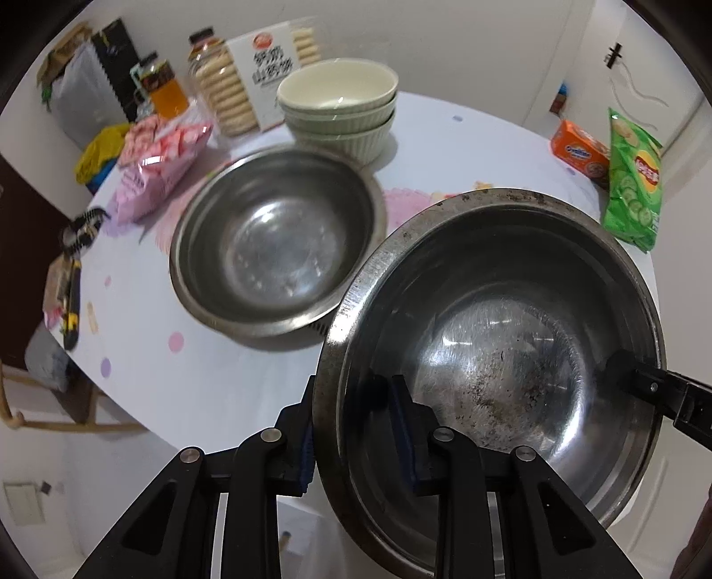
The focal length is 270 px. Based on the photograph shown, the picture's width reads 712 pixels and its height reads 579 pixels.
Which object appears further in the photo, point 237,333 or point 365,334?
point 237,333

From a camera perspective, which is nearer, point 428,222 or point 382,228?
point 428,222

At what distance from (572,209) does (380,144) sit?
0.212m

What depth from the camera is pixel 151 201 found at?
24.1 cm

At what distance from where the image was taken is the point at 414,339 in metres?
0.126

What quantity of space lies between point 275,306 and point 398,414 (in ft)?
0.542

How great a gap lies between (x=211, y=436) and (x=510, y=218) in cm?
26.1

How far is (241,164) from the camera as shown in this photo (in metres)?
0.217

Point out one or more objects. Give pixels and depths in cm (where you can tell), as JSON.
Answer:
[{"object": "green crisp bag", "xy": [634, 177]}, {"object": "wooden chair", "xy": [82, 427]}, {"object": "biscuit jar", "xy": [227, 84]}, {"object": "pink snack bag", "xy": [155, 161], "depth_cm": 21.4}, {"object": "orange biscuit box", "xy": [578, 151]}]

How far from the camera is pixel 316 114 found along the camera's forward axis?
0.597 feet

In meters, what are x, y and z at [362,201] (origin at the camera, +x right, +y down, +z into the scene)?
(0.004, -0.089, 0.206)

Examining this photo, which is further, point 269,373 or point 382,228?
point 269,373

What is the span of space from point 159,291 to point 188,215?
95mm

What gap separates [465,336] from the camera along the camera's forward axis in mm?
133

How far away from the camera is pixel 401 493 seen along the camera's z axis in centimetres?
10.1

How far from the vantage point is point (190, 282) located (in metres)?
0.190

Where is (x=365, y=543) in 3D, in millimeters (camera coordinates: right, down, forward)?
(3, 86, 77)

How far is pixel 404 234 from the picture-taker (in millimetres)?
96
